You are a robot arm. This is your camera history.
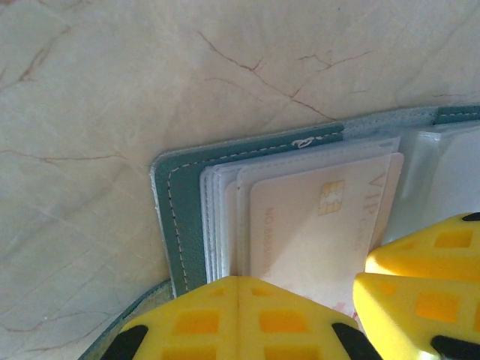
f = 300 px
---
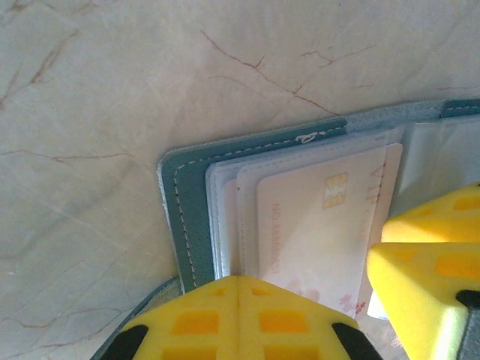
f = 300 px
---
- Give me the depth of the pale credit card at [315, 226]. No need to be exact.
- about 96 millimeters
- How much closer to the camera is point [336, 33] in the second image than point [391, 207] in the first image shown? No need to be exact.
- 24 millimeters
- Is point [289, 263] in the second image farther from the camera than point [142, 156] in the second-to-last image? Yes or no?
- yes
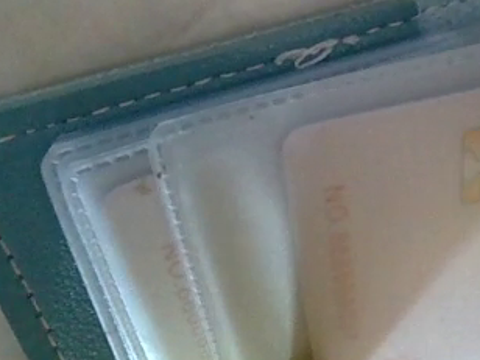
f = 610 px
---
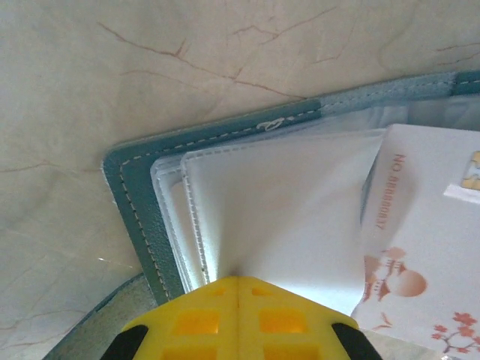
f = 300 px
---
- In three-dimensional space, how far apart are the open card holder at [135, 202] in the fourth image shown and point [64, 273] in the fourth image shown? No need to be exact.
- about 30 millimeters
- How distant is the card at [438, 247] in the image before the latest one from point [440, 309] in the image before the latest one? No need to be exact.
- about 12 millimeters
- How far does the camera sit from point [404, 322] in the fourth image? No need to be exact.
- about 106 millimeters
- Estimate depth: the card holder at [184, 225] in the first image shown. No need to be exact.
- about 82 millimeters
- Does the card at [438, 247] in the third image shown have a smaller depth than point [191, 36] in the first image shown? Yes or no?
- no
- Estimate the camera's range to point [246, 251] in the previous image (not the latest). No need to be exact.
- about 81 millimeters
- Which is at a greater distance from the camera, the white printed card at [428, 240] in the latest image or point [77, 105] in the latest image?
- the white printed card at [428, 240] in the latest image
